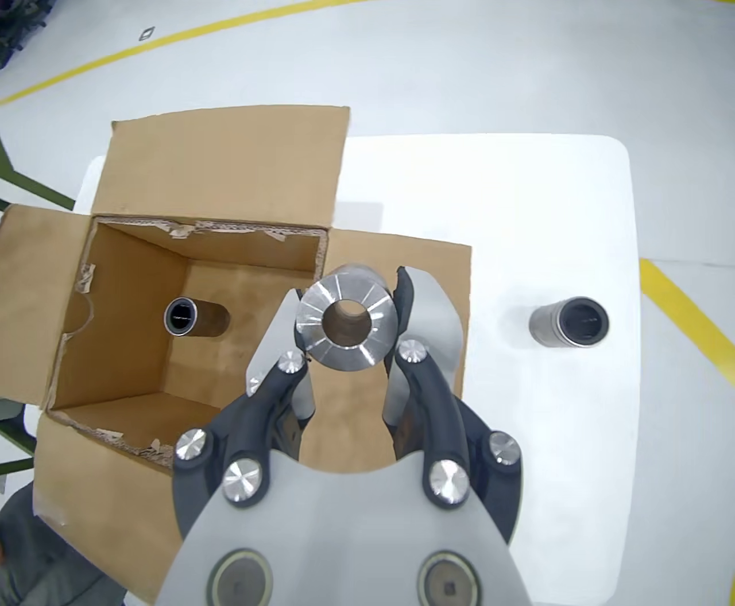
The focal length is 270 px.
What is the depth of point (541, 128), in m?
1.015
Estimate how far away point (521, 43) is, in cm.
112.2
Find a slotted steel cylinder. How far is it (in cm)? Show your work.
Pixel: (346, 324)
Endpoints: (326, 275), (369, 367)
Size in pixels = √((369 − 326)² + (367 − 275)²) = 102 px
Real size ≈ 3.6 cm
Distance = focal length × real size ÷ size in pixels = 270 × 3.6 ÷ 102 = 9.5 cm
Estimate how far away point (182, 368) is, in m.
0.417
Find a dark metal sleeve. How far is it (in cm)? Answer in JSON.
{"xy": [193, 317], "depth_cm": 34.7}
